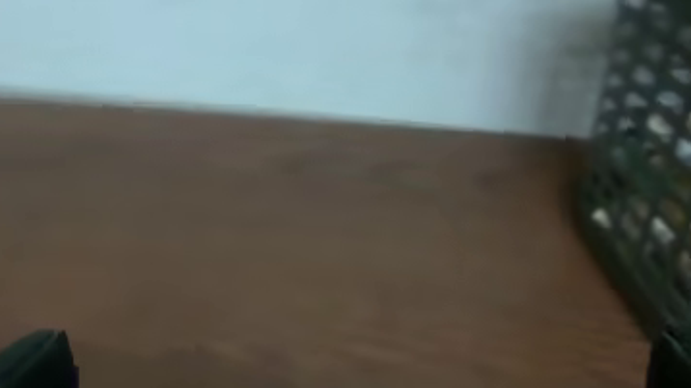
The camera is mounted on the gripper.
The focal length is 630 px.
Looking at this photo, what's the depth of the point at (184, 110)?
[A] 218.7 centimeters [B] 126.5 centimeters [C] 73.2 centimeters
C
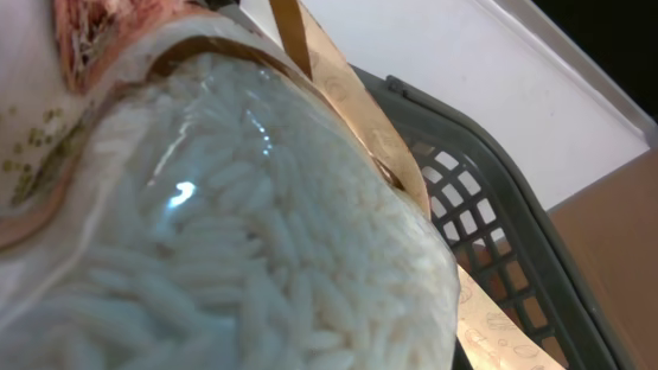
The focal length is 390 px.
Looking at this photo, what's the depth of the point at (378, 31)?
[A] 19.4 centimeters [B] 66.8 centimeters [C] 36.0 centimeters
C
